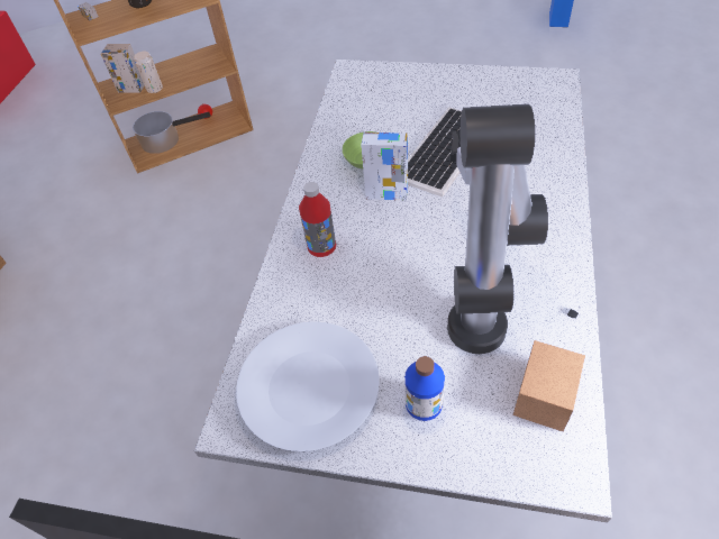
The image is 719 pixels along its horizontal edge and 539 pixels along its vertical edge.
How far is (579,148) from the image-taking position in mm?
1452

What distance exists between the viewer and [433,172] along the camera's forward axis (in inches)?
55.61

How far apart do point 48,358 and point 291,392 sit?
124.1 cm

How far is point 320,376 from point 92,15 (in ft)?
5.758

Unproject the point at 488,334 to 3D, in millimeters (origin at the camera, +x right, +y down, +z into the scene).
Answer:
(238, 120, 1104)

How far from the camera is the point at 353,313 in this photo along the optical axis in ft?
3.924

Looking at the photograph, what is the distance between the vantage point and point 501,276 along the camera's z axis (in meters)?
1.004

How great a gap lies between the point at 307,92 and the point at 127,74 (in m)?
0.814

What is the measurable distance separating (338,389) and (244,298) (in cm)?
103.2

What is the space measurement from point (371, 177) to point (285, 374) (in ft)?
1.607

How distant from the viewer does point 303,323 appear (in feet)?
3.804

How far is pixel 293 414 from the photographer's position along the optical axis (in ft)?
3.490

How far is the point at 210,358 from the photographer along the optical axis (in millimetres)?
1907

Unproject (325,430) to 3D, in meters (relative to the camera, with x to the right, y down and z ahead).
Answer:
(-0.059, 0.280, 1.035)

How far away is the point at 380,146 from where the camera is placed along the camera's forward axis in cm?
126.7

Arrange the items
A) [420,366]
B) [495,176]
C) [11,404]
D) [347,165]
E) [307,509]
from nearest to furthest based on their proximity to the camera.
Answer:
1. [495,176]
2. [420,366]
3. [347,165]
4. [307,509]
5. [11,404]

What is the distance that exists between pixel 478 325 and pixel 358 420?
27.4cm

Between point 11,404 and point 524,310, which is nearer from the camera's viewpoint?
point 524,310

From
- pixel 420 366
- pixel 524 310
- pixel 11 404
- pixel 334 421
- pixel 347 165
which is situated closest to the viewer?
pixel 420 366

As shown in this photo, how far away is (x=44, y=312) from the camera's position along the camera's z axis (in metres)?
2.073

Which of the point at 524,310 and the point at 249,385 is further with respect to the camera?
the point at 524,310

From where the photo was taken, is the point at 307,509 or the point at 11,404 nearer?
the point at 307,509

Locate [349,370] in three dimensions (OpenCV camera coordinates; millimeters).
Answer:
(-18, 187, 1110)
